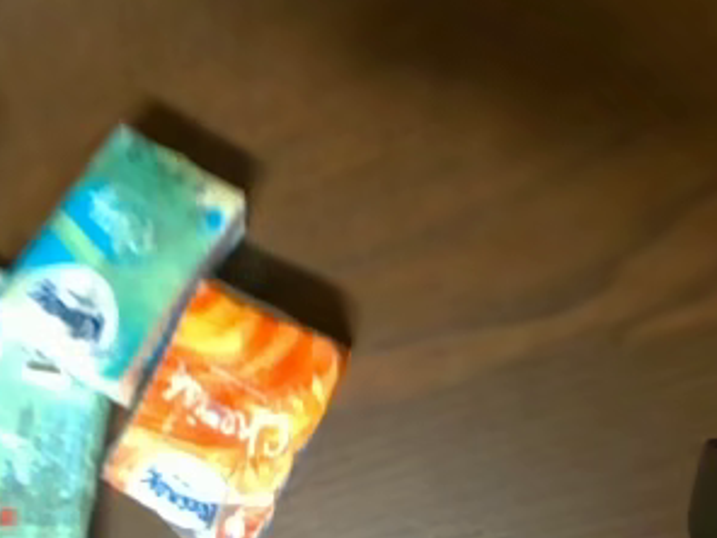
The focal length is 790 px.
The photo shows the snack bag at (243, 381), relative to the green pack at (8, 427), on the right.
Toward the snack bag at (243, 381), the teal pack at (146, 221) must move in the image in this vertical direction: down.
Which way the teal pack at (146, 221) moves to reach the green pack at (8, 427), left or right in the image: left.
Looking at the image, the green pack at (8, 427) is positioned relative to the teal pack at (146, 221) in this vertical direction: down.
